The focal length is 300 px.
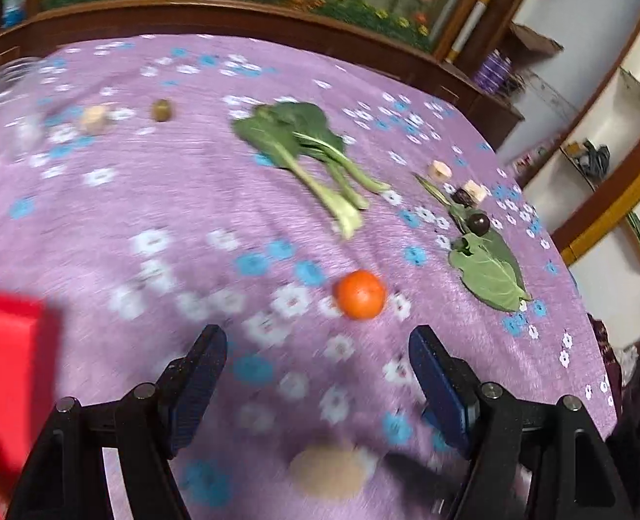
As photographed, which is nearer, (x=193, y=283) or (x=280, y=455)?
(x=280, y=455)

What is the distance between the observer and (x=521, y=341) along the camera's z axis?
250 mm

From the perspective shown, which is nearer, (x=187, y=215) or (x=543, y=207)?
(x=187, y=215)

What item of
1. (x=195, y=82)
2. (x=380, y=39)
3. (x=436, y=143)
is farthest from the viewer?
(x=380, y=39)

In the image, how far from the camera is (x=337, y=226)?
0.247 metres

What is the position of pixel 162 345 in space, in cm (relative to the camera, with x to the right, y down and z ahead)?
(-9.0, 5.0, 15.2)

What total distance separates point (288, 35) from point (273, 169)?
3.284 ft

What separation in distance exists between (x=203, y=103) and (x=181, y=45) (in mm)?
199

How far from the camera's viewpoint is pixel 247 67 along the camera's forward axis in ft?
1.243

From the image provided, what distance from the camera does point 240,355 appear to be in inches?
6.55

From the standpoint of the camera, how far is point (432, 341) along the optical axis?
101 mm

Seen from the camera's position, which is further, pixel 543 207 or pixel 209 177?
pixel 543 207

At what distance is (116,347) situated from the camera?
140mm

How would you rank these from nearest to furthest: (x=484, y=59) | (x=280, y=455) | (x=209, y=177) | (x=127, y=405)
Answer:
(x=127, y=405)
(x=280, y=455)
(x=209, y=177)
(x=484, y=59)

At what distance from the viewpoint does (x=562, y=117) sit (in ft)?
3.334

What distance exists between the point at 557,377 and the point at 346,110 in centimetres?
43.8

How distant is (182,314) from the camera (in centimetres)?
16.7

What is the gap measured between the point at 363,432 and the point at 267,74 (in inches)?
17.82

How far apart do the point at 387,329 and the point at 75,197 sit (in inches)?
10.39

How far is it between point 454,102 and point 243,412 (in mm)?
1527

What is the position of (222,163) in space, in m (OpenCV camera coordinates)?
(-0.086, -0.084, 0.247)

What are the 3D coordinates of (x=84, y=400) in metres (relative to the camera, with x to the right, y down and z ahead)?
(-0.130, 0.080, 0.115)

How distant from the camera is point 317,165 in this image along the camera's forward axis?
285 millimetres
